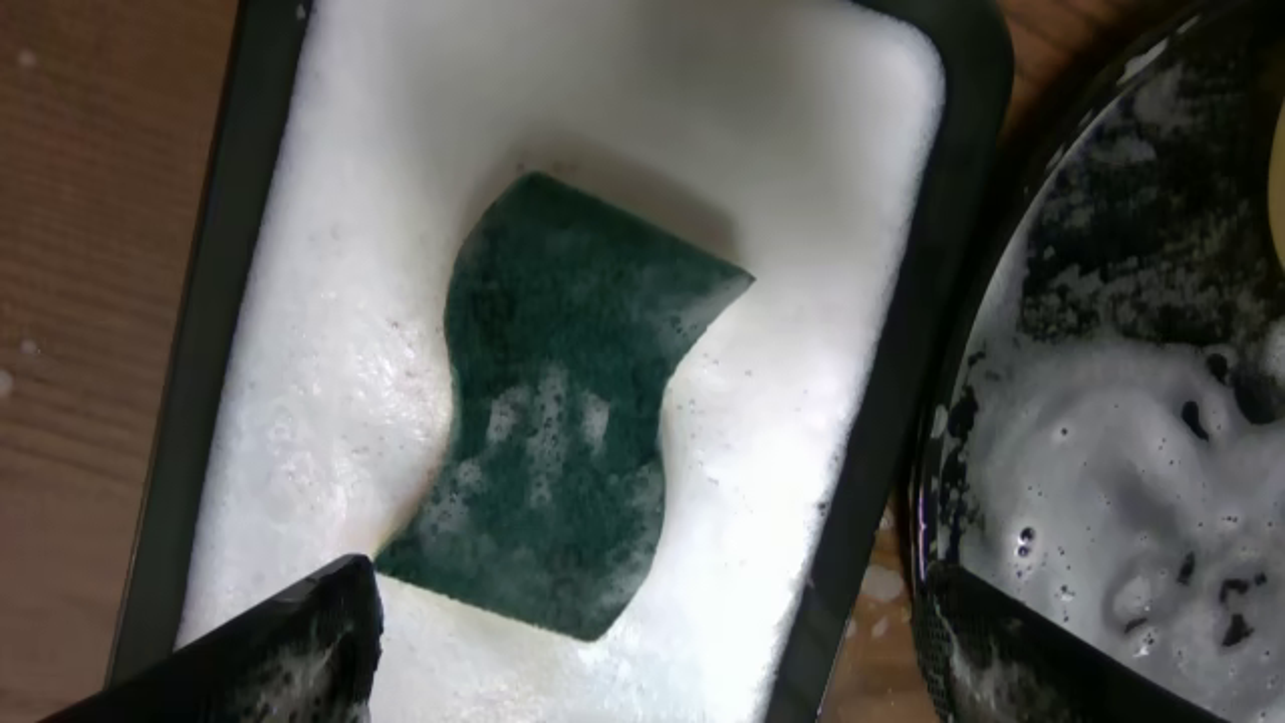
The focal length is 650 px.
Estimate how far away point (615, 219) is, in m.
0.171
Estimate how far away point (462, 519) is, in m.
0.173
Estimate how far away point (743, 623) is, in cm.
20.7
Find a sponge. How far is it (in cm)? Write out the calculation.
Location: (573, 404)
Edge pixels: (483, 608), (623, 214)
Size in pixels = sqrt((623 - 483)^2 + (608 - 214)^2) = 418 px
Physical size: about 11.2 cm
Distance = focal length * physical size / size in pixels = 650 * 11.2 / 418 = 17.4 cm
